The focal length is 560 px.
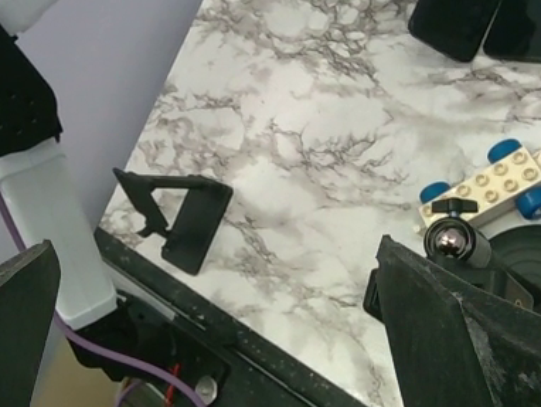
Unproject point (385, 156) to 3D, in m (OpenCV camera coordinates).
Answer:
(0.111, -0.045, 0.542)

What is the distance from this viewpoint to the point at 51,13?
72.8 centimetres

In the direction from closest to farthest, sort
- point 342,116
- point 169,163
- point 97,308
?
point 97,308 < point 342,116 < point 169,163

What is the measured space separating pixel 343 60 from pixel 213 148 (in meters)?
0.199

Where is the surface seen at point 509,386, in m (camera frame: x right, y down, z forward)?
(0.033, 0.026, 0.080)

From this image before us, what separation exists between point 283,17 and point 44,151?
0.395 metres

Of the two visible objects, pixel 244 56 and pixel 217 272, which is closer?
pixel 217 272

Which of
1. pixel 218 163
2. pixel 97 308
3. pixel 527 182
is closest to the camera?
pixel 527 182

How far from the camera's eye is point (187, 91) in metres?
0.781

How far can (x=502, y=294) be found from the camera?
24.6 cm

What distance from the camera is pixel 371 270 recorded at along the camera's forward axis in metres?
0.514

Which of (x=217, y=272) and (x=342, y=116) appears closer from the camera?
(x=342, y=116)

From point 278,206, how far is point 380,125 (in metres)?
0.138

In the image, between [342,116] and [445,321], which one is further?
[342,116]

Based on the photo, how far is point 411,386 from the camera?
12.4 cm

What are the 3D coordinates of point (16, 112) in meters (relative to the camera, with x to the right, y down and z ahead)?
(-0.177, -0.063, 0.375)

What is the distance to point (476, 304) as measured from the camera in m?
0.102

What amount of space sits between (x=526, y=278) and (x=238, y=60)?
461 millimetres

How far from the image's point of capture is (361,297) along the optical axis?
0.511 metres

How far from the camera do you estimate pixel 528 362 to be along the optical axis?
0.076m

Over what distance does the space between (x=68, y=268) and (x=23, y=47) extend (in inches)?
15.29

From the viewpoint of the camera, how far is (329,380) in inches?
20.00

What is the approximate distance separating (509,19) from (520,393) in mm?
494
